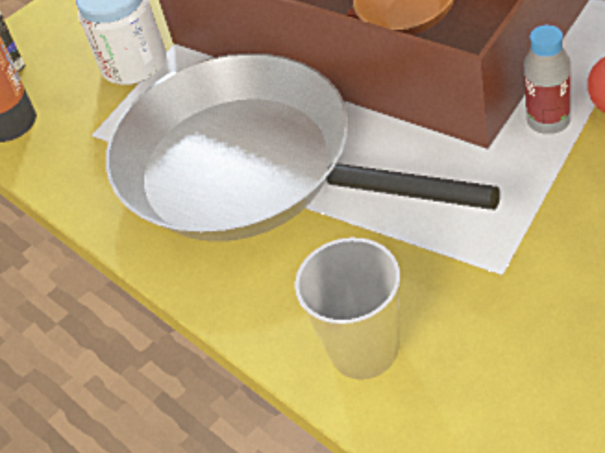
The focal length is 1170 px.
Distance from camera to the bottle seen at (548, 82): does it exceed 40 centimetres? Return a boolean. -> true
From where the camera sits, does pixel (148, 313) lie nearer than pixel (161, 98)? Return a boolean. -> false
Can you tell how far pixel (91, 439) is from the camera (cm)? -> approx. 212.4 centimetres
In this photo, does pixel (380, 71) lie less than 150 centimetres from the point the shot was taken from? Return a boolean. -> true
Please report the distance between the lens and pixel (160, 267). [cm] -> approx. 112.7 centimetres
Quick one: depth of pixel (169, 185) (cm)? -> approx. 118.6 centimetres
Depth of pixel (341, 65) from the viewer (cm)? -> approx. 118.4 centimetres
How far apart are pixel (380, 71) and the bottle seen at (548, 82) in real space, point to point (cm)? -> approx. 16.9 centimetres
